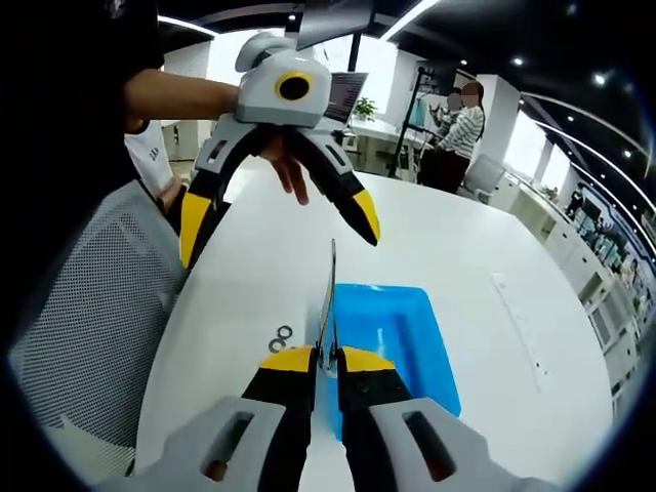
Q1. How far from the camera would you say the spot at (174, 154) is?
A1. It's roughly 2.525 m from the lens.

Q2. How far from the camera would you say the spot at (470, 368) is?
A2. It's roughly 0.221 m from the lens.

Q3. How far from the camera would you say the spot at (392, 72) is?
A3. It's roughly 2.860 m from the lens.

Q4. How far from the camera would you say the spot at (262, 351) is?
A4. It's roughly 0.216 m from the lens.

Q5. How far from the camera would you say the spot at (166, 127) is?
A5. It's roughly 2.220 m from the lens.

Q6. How far from the camera would you say the spot at (270, 91) is?
A6. It's roughly 0.127 m from the lens.

